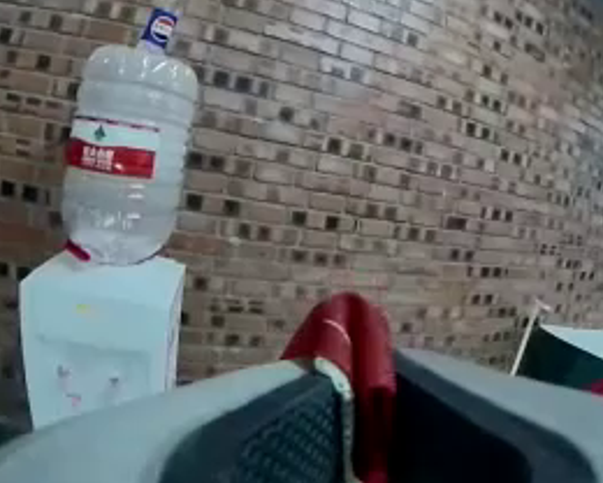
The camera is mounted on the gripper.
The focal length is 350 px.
How far is point (x=376, y=82) from where the picture was taken? (Unit: millimeters)

1027

Distance from camera to point (x=75, y=166): does it exceed 1400 millimetres?

nope

Kindly provide the distance between point (x=376, y=82) and point (x=587, y=300). (Unit: millimeters)

1670

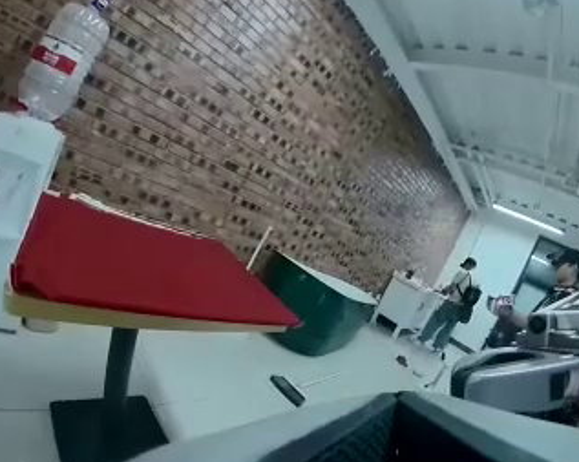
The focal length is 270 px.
How far is point (x=461, y=231) from where the picture was taken? (Unit: millimeters)

4480

Distance from camera to point (x=466, y=178): does it exceed 8000 millimetres?

nope

Kindly provide the distance between point (x=240, y=280) and point (x=466, y=178). (Unit: millimeters)

4255

